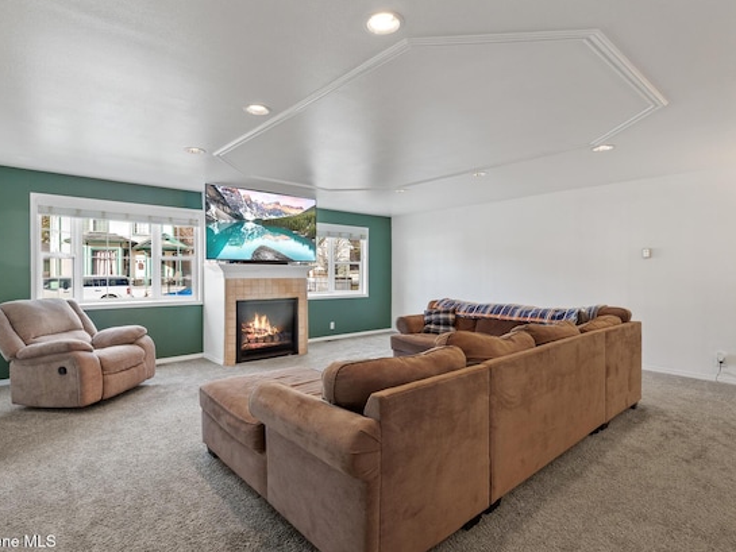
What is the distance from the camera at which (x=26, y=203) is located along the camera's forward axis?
4226 millimetres

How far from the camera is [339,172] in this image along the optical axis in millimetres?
4544

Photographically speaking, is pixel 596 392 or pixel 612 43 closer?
pixel 612 43

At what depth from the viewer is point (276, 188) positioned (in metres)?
5.39

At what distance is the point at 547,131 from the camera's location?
3312 mm

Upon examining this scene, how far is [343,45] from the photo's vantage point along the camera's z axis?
197cm

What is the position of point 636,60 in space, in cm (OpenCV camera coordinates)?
(142, -114, 220)

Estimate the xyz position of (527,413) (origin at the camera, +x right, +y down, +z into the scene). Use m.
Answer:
(0.86, 0.75, 2.21)

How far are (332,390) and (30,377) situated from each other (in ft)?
10.5

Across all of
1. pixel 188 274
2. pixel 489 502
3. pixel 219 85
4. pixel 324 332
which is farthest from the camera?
pixel 324 332

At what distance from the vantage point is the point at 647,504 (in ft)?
7.09

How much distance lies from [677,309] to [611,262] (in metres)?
0.88

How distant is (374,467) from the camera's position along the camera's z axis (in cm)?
142

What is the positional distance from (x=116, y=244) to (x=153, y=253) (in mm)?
432

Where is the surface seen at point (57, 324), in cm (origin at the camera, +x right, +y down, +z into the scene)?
(-316, 49, 393)

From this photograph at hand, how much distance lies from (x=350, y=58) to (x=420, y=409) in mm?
1768

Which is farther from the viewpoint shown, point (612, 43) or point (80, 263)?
point (80, 263)

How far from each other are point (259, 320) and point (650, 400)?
4.54 m

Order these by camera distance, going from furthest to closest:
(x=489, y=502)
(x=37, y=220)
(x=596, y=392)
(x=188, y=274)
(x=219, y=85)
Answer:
1. (x=188, y=274)
2. (x=37, y=220)
3. (x=596, y=392)
4. (x=219, y=85)
5. (x=489, y=502)

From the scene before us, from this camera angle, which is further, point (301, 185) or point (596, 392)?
point (301, 185)

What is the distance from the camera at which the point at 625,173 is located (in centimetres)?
476

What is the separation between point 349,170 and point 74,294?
11.6 ft

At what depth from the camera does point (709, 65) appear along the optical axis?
2.27 meters
